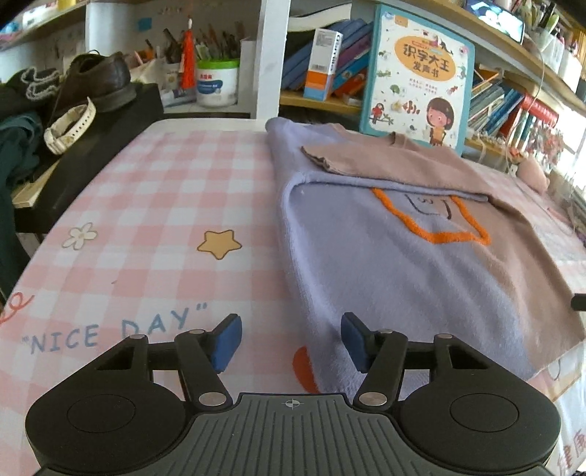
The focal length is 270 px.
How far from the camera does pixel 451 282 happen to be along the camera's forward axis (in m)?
0.199

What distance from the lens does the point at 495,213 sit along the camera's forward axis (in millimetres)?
319

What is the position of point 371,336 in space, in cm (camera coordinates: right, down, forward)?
(2.9, 3.2, 9.8)

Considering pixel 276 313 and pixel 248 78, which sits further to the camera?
pixel 248 78

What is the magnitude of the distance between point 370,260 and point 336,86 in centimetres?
44.1

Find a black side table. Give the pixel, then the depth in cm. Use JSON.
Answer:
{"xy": [92, 147], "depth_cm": 26.6}

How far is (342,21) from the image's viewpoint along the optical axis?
39.2 centimetres

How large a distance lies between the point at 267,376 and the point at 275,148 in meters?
0.273

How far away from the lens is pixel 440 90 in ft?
1.390

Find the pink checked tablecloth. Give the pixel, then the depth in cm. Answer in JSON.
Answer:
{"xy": [158, 205], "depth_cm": 24.2}

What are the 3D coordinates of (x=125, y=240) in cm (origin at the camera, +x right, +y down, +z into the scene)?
(-14.5, -1.1, 20.4)

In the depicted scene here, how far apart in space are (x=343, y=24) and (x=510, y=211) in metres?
0.459

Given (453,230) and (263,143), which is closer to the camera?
(453,230)

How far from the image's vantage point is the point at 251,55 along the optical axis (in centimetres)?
42.1

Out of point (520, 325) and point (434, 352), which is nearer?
point (434, 352)

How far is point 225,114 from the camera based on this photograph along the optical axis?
0.502m

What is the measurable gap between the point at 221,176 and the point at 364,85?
0.385m

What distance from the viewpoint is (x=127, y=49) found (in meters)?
0.464

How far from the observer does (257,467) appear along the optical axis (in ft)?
0.130
